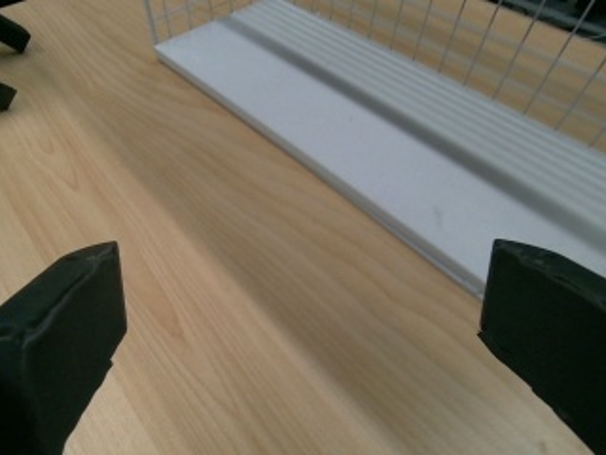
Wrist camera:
The real-world distance between the point at (x=152, y=184) and the point at (x=279, y=351) is approximately 0.146 m.
The direct distance between the point at (x=71, y=400) and the point at (x=546, y=296) works out to 0.084 m.
In camera coordinates, the point at (x=546, y=296) has a depth of 0.077 m.
Checking the point at (x=279, y=351) against the point at (x=152, y=184), the farther from the camera turns out to be the point at (x=152, y=184).
